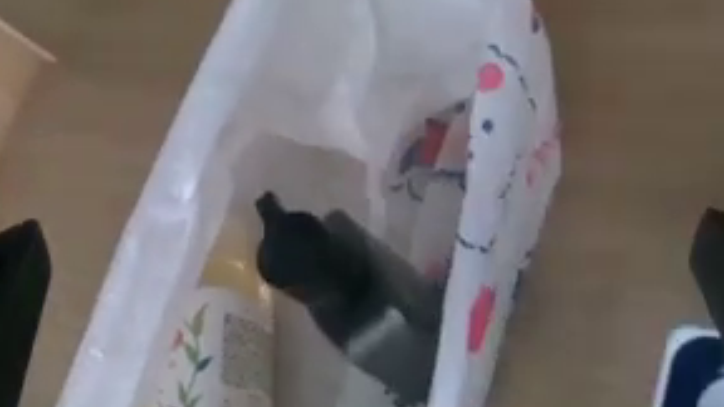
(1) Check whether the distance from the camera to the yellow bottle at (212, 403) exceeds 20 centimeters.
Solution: Yes.
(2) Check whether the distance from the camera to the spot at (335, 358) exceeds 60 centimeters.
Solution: No.
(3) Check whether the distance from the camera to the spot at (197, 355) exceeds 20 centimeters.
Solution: Yes.
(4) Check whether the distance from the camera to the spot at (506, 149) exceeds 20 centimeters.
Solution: Yes.
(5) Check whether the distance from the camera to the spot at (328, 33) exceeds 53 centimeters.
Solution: No.
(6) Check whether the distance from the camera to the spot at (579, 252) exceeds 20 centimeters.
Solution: Yes.
